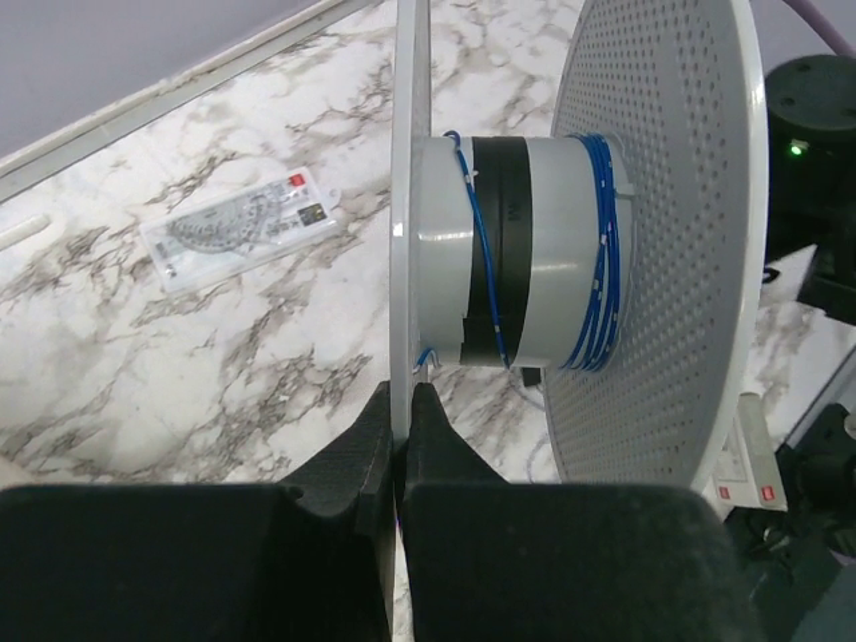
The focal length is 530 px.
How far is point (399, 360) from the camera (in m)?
0.101
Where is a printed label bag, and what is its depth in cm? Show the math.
Position in the image: (234, 230)
Opposite edges: (155, 263), (334, 195)
Size in the image = sqrt((334 - 155)^2 + (263 - 195)^2) = 191 px
Actual size: about 18.6 cm
Depth = focal length * actual size / size in the image = 530 * 18.6 / 191 = 51.6 cm
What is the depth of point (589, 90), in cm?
17.9
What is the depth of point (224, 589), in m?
0.030
